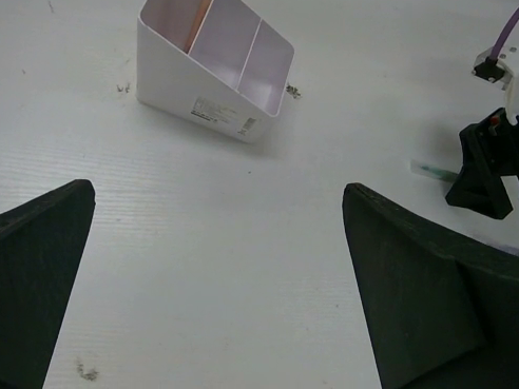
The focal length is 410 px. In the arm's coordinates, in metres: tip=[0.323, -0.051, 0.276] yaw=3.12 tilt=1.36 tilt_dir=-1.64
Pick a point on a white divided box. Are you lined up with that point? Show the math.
White divided box: at (212, 46)
Spot straight below the gripper: (153, 285)
Gap right in the picture ≈ 0.040 m
Gap up in the picture ≈ 0.253 m
Picture right, in the arm's axes = (cos(yaw), sin(yaw)) = (cos(3.12), sin(3.12)) = (-1.000, 0.022)
Picture up, in the arm's axes = (-sin(yaw), cos(yaw)) = (-0.022, -1.000)
Move = gap right × picture right + gap up × picture up = 0.040 × (-1.000, 0.022) + 0.253 × (-0.022, -1.000) = (-0.046, -0.252) m
Goal = tip + move = (0.323, -0.051) + (-0.046, -0.252) = (0.277, -0.303) m
Distance to move = √((-0.046)² + (-0.252)²) = 0.256 m
Lined up (within 0.02 m)? 0.256 ≥ 0.02, so no
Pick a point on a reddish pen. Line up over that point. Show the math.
Reddish pen: at (198, 15)
Spot straight below the gripper: (153, 285)
Gap right in the picture ≈ 0.014 m
Gap up in the picture ≈ 0.244 m
Picture right, in the arm's axes = (cos(yaw), sin(yaw)) = (cos(3.12), sin(3.12)) = (-1.000, 0.022)
Picture up, in the arm's axes = (-sin(yaw), cos(yaw)) = (-0.022, -1.000)
Move = gap right × picture right + gap up × picture up = 0.014 × (-1.000, 0.022) + 0.244 × (-0.022, -1.000) = (-0.019, -0.244) m
Goal = tip + move = (0.323, -0.051) + (-0.019, -0.244) = (0.304, -0.295) m
Distance to move = √((-0.019)² + (-0.244)²) = 0.245 m
Lined up before moving (within 0.02 m)? 0.245 ≥ 0.02, so no
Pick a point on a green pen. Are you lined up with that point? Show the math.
Green pen: at (430, 168)
Spot straight below the gripper: (153, 285)
Gap right in the picture ≈ 0.321 m
Gap up in the picture ≈ 0.149 m
Picture right, in the arm's axes = (cos(yaw), sin(yaw)) = (cos(3.12), sin(3.12)) = (-1.000, 0.022)
Picture up, in the arm's axes = (-sin(yaw), cos(yaw)) = (-0.022, -1.000)
Move = gap right × picture right + gap up × picture up = 0.321 × (-1.000, 0.022) + 0.149 × (-0.022, -1.000) = (-0.324, -0.142) m
Goal = tip + move = (0.323, -0.051) + (-0.324, -0.142) = (-0.001, -0.193) m
Distance to move = √((-0.324)² + (-0.142)²) = 0.354 m
Lined up (within 0.02 m)? 0.354 ≥ 0.02, so no
